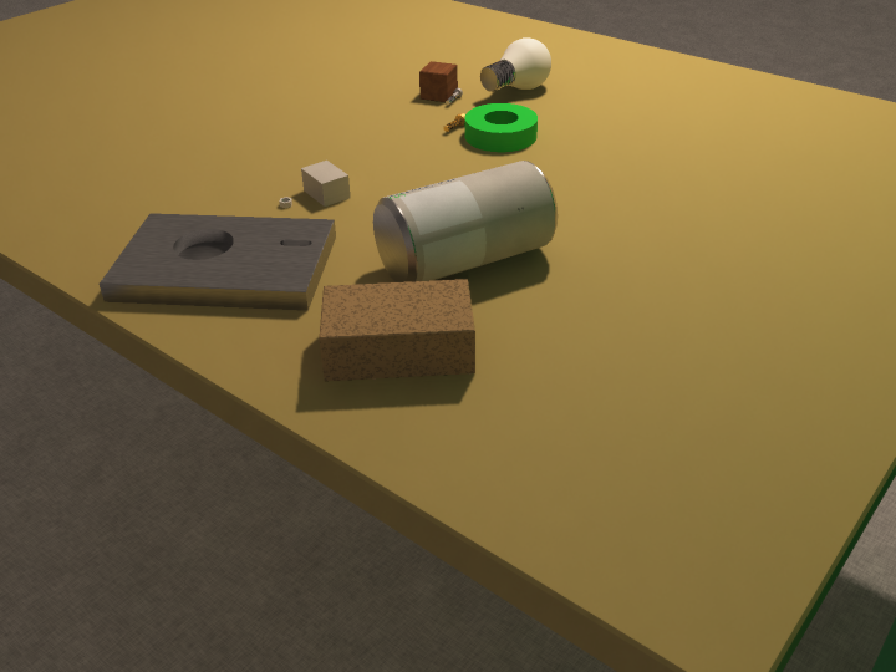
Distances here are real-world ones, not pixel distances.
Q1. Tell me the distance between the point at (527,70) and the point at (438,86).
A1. 0.090 m

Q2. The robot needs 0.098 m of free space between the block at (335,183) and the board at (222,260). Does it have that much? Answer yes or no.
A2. no

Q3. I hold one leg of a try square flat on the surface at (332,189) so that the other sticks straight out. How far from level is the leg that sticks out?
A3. 0 degrees

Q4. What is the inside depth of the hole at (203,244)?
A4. 0.011 m

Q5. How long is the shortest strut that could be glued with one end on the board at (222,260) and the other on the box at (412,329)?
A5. 0.026 m

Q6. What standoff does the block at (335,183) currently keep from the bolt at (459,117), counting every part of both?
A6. 0.138 m

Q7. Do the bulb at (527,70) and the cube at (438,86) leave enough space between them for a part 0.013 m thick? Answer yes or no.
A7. yes

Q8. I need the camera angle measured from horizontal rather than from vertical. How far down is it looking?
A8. 37 degrees

